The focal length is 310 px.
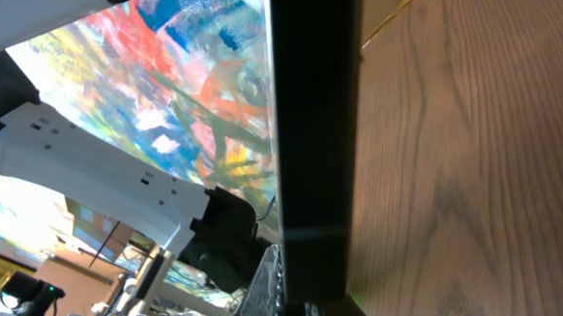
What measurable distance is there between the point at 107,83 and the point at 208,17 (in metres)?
0.540

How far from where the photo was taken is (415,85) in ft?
1.443

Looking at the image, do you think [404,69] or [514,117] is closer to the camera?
[514,117]

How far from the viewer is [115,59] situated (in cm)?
101.9

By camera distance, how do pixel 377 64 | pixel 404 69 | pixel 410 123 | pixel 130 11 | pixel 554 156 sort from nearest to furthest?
1. pixel 554 156
2. pixel 410 123
3. pixel 404 69
4. pixel 377 64
5. pixel 130 11

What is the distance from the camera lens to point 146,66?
1.003 m

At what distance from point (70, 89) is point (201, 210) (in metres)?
1.186

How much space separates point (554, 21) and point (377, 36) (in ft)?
1.389

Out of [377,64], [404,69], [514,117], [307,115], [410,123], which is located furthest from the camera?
[377,64]

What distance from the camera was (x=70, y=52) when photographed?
1.052m

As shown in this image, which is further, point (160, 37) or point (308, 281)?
point (160, 37)

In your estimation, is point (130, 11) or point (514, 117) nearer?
point (514, 117)

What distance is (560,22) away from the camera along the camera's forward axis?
0.281 m

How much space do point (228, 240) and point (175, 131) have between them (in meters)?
0.982

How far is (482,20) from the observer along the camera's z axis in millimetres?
386

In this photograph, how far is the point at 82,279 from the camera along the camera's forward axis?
11.939ft

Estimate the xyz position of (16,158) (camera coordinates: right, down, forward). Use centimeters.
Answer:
(-22.5, 0.0, 26.7)

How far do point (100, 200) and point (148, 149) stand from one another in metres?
1.164

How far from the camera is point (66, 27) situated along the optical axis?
3.189ft

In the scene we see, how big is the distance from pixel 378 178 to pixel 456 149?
0.107 metres

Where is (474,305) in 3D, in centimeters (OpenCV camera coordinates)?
(13.5, 10.3, 21.7)

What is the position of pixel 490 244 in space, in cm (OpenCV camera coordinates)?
(15.6, 6.5, 23.0)

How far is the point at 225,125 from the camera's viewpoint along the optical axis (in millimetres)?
1114
